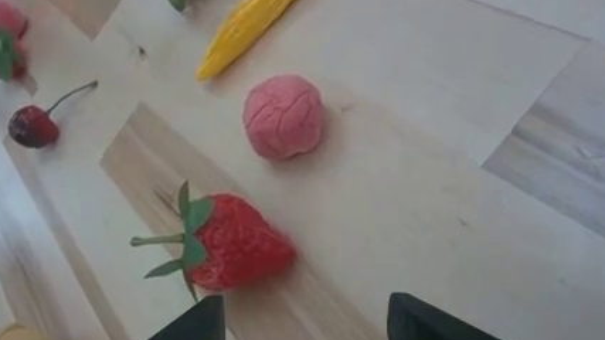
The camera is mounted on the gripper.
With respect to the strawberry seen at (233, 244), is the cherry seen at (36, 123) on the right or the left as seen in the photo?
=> left
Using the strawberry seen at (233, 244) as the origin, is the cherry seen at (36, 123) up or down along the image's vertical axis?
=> up
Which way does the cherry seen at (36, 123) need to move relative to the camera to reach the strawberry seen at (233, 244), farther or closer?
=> closer
